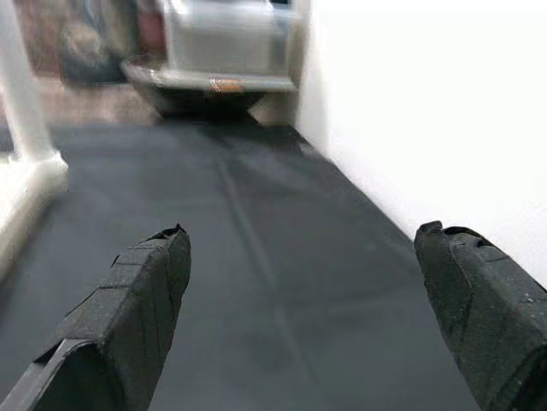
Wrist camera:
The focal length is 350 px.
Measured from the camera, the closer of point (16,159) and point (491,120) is point (491,120).
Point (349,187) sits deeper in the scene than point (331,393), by 0.32 m.
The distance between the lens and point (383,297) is 0.34 m.
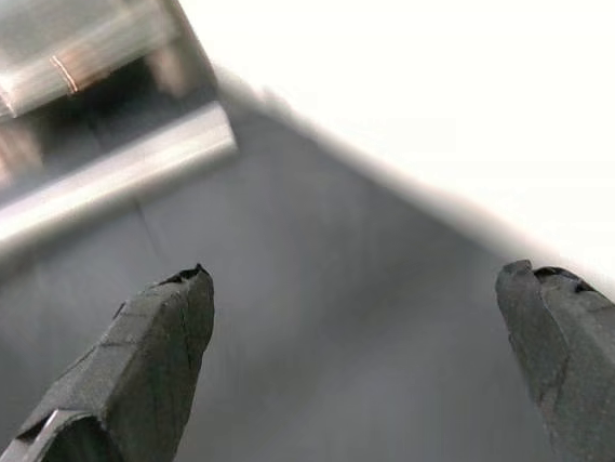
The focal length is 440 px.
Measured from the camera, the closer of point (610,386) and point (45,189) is point (610,386).
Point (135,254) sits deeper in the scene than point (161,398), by 0.34 m.
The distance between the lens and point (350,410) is 0.23 m.
